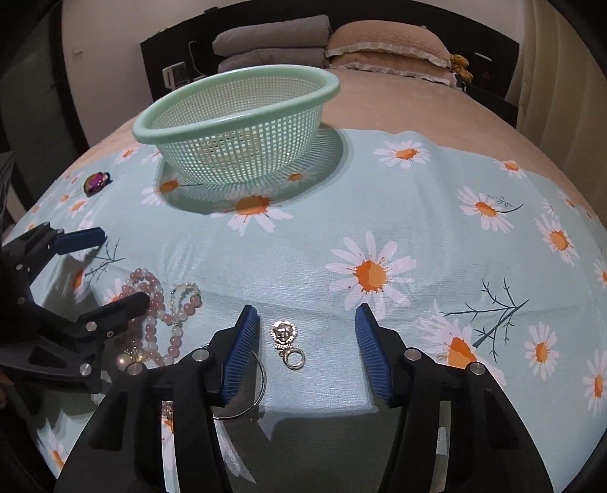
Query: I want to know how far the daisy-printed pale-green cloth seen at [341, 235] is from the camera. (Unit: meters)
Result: 0.150 meters.
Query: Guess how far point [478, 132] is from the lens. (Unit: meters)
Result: 0.298 meters.
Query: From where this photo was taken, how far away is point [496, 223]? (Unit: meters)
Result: 0.144 meters.
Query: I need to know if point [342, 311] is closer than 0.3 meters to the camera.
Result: Yes.
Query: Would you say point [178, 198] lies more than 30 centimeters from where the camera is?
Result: No.
